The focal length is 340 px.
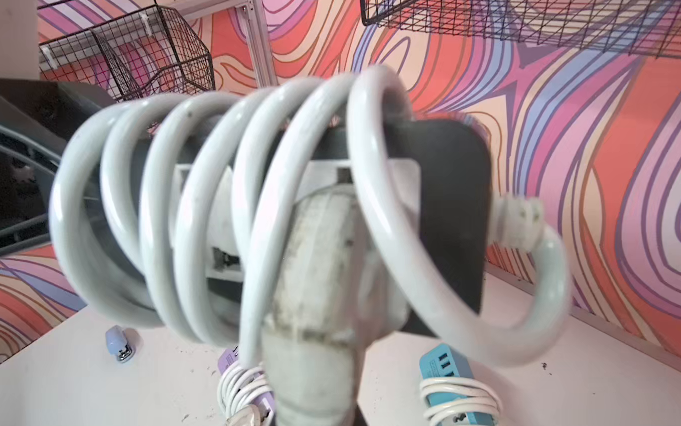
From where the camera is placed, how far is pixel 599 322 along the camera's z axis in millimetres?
518

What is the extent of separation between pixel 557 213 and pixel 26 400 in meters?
0.83

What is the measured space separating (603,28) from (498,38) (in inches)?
4.20

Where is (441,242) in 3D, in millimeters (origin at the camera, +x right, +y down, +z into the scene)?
(22, 7, 78)

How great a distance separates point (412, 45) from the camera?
536 mm

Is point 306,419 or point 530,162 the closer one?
point 306,419

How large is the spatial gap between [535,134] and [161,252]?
0.51m

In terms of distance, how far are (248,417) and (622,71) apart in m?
0.53

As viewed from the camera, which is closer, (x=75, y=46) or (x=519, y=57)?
(x=519, y=57)

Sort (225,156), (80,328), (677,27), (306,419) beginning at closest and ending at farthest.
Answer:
(306,419) < (225,156) < (677,27) < (80,328)

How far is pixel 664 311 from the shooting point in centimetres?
47.3

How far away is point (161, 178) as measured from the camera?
0.09m

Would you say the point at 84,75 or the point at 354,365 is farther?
the point at 84,75

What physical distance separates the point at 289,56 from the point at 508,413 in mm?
689

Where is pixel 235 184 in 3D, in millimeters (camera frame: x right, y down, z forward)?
(-26, -6, 81)

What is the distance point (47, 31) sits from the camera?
473 millimetres

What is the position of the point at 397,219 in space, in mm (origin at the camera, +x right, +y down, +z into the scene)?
(10, 1, 65)

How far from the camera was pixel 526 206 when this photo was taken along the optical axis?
85 millimetres

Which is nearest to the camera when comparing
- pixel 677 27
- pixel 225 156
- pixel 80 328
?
pixel 225 156

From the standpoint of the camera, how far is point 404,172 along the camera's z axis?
0.08 meters

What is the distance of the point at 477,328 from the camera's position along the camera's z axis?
0.213 ft

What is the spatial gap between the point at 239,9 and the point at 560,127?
1.986 ft

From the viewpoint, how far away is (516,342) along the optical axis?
2.70 inches
